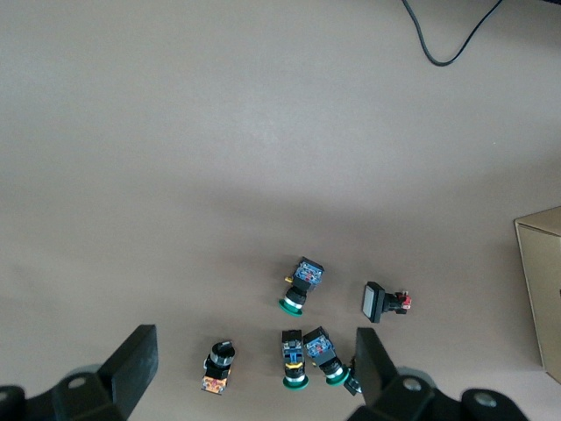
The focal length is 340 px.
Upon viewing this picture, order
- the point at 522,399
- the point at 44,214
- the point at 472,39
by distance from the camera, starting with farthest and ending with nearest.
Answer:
the point at 522,399 → the point at 44,214 → the point at 472,39

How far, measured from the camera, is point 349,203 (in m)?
0.485

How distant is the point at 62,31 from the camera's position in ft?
1.494

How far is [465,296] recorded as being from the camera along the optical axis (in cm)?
50.3

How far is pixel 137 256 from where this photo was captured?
50.2 cm

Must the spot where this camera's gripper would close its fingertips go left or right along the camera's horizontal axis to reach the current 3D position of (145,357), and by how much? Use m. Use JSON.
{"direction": "left", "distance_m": 0.045}

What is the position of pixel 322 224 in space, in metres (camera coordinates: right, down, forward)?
(0.057, 0.017, 0.490)

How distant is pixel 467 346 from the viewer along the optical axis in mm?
516

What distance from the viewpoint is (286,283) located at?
50.5 centimetres

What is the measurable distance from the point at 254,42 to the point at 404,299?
1.362ft

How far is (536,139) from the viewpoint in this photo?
0.468m

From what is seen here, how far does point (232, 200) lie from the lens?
487 millimetres

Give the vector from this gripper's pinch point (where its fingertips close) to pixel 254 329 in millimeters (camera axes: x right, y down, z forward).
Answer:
(-32, 119, 353)

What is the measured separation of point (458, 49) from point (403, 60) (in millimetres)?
75

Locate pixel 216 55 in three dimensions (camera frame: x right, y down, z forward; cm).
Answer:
(-8.9, -21.2, 45.8)

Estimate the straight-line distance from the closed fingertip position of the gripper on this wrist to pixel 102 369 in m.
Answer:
0.071

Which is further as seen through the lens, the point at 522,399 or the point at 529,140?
the point at 522,399

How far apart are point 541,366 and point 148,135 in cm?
68.2

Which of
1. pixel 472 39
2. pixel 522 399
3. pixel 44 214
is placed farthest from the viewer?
pixel 522 399

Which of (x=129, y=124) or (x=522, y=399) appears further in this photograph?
(x=522, y=399)

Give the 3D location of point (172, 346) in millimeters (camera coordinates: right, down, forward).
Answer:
(-171, 207, 522)

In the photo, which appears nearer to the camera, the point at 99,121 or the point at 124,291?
the point at 99,121

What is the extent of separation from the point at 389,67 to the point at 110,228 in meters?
0.455

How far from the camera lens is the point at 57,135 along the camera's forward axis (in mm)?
476

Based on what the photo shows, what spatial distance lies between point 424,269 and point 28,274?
0.594 metres

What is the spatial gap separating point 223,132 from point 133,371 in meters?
0.387

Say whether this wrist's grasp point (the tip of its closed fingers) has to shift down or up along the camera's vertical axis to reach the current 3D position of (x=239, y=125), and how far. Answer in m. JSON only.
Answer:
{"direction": "up", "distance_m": 0.179}
